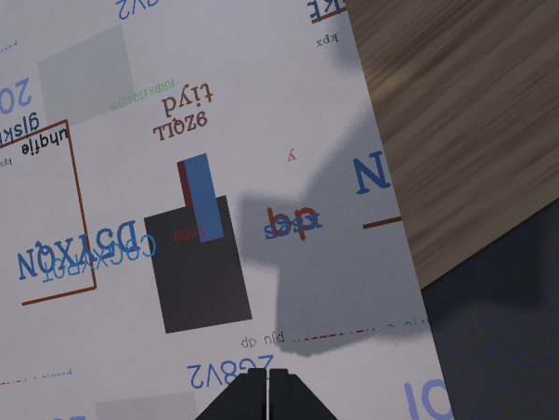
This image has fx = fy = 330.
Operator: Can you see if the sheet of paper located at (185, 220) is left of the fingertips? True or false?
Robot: True.
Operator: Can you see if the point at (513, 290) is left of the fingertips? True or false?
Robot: False.
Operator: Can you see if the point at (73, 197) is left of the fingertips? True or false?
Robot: True.
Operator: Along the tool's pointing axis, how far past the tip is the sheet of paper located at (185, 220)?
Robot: 4.3 centimeters.
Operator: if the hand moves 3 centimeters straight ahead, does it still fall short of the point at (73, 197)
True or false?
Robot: True.
